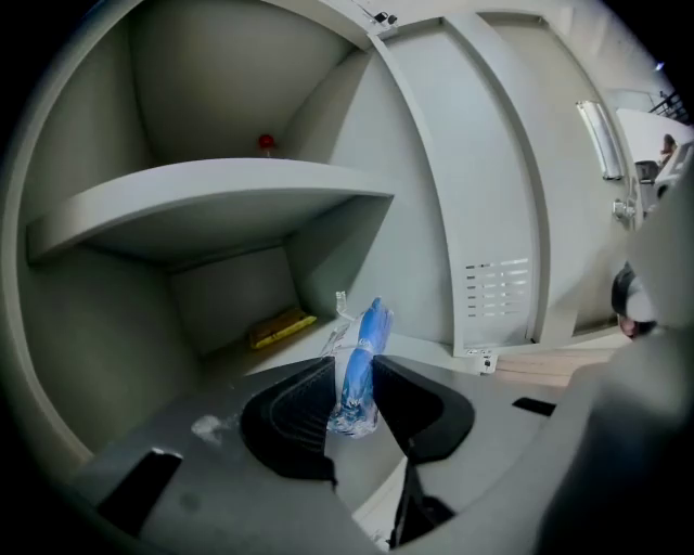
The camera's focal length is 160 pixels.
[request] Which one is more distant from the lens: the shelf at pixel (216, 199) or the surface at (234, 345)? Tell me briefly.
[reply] The surface at (234, 345) lies farther out.
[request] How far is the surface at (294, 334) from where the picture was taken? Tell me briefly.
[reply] Looks like 303 mm.
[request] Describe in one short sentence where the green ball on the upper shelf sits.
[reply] The round object toward the back of the upper shelf is red, not green.
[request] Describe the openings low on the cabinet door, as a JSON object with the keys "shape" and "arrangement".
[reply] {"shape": "horizontal slots", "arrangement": "stacked rows"}
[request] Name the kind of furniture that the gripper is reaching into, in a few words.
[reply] An open metal cabinet or locker
